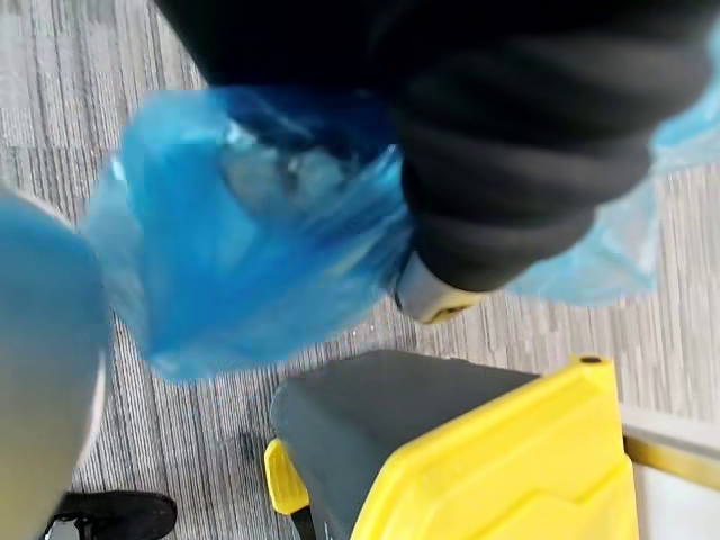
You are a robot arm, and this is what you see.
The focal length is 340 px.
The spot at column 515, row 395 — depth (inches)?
Approx. 10.9 inches
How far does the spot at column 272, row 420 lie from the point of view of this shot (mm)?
Approx. 562 millimetres
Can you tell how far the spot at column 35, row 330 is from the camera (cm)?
Approx. 13.1 centimetres
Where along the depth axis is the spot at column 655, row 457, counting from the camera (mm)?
Approx. 363 millimetres
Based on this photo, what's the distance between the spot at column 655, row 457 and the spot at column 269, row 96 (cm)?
Approx. 49.4 centimetres
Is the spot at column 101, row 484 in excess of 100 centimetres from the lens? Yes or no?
No
